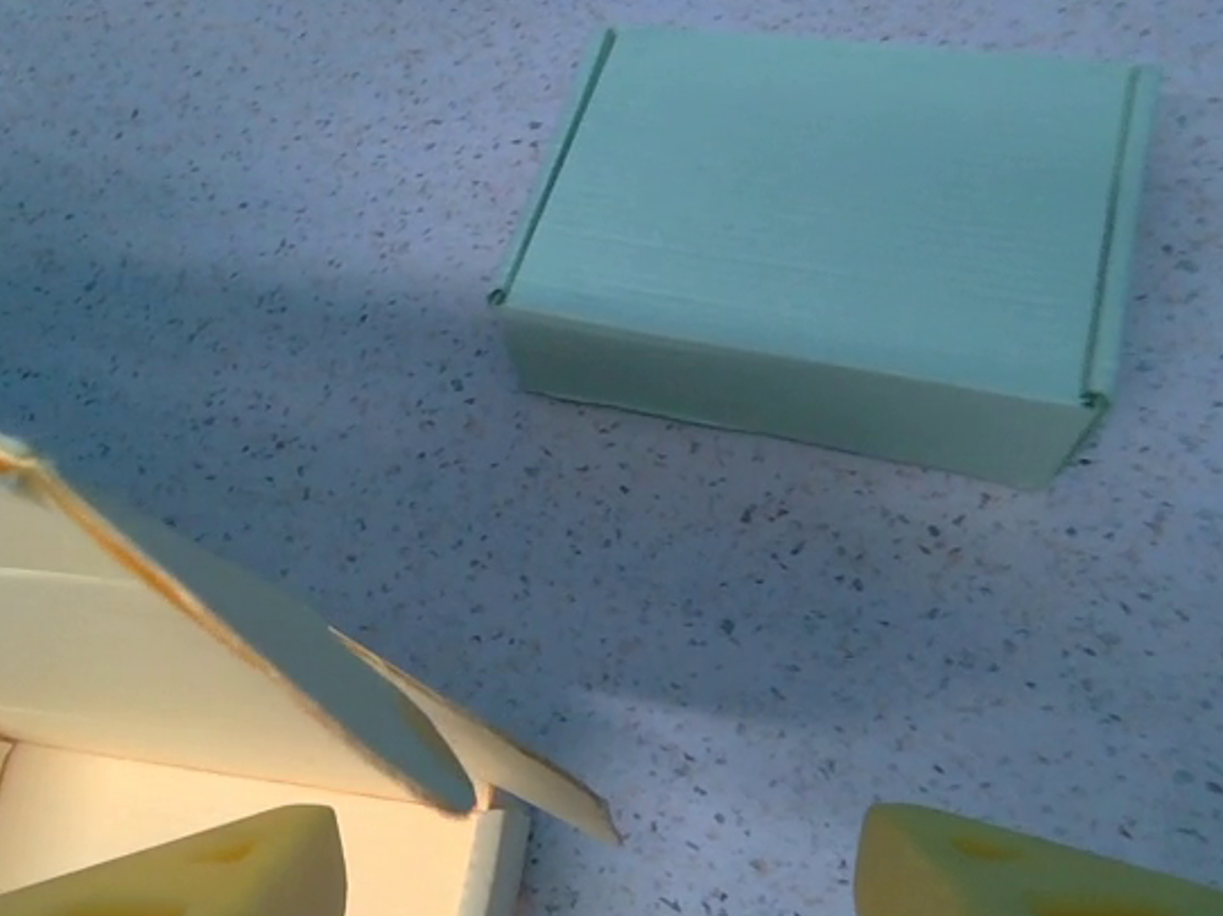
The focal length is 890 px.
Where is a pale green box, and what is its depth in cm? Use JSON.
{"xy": [860, 249], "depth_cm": 21.7}
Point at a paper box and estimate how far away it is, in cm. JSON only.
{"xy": [120, 693], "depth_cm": 15.6}
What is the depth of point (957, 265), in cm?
21.0
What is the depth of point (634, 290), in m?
0.225
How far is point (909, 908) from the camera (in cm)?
7.9
